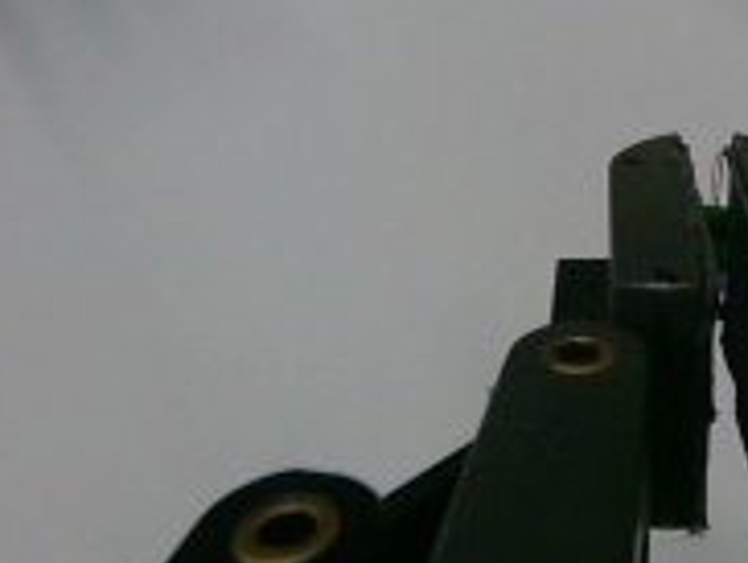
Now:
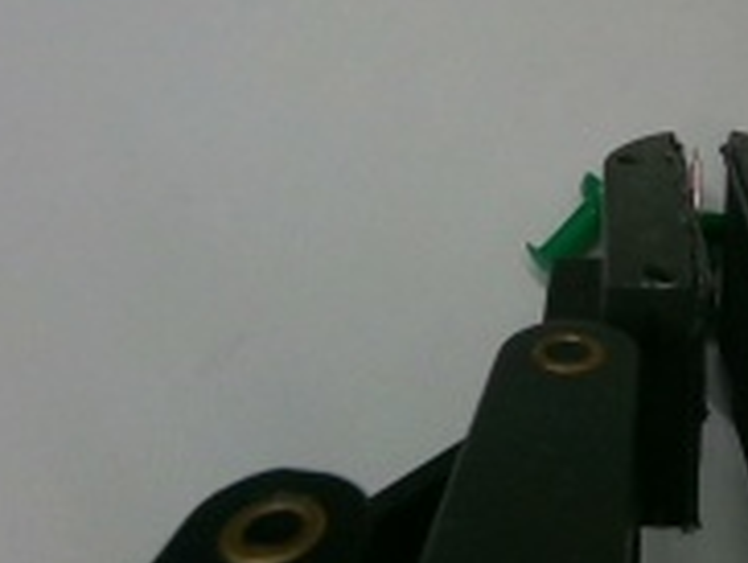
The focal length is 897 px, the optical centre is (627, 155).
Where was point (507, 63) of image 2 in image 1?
[486, 263]
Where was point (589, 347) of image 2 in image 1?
on the gripper
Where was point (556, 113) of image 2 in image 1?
[516, 298]
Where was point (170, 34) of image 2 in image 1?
[260, 235]
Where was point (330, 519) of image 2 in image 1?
on the gripper
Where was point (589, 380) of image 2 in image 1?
on the gripper
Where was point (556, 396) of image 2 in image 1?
on the gripper
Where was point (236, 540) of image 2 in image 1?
on the gripper
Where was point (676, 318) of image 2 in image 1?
on the gripper
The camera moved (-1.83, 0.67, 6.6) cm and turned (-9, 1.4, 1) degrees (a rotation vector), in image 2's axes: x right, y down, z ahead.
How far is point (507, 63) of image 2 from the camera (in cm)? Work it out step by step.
Same point in image 1: (486, 263)
Lens distortion: small
Without the rotation = (486, 263) rotated by (9, -1.4, -1) degrees = (465, 124)
Disparity in y = 124 - 63 = 61 px
Pixels from centre = 124 - 155 = -31 px
Depth = (focal length * move down - pixels from centre * move ahead) / disparity = (897 * 0.67 - (-31) * 6.6) / 61 = (600.99 - (-204.6)) / 61 = 805.59 / 61 = 13.2 cm
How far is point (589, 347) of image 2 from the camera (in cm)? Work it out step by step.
Same point in image 1: it moves with the camera, so can't triangulate
Depth by eye: about 7.1 cm
